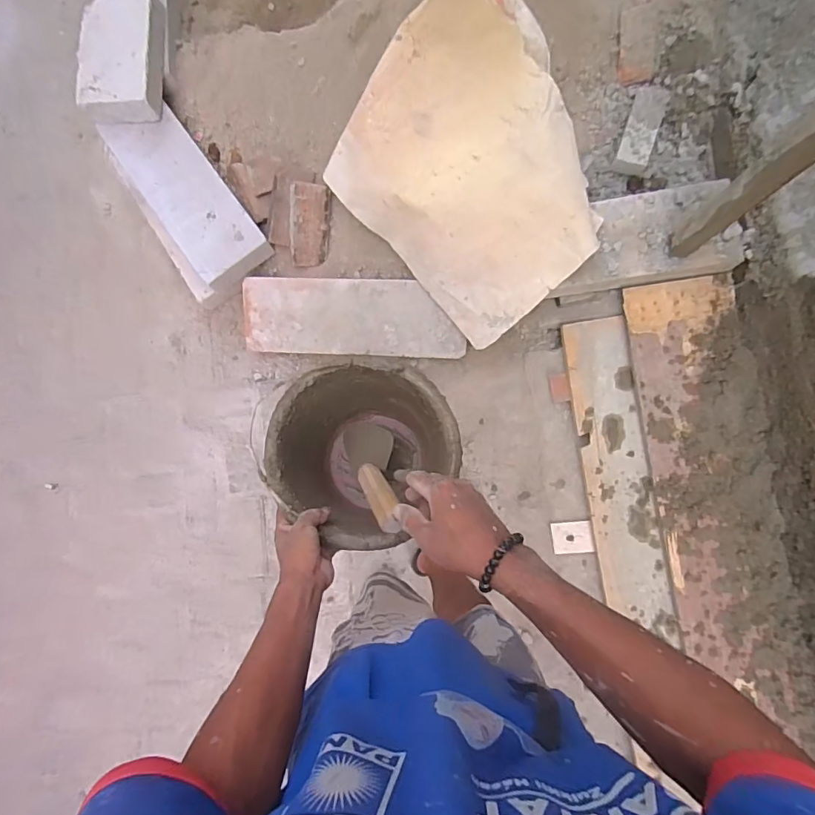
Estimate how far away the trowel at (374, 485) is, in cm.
63.0
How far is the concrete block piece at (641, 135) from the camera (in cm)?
112.1
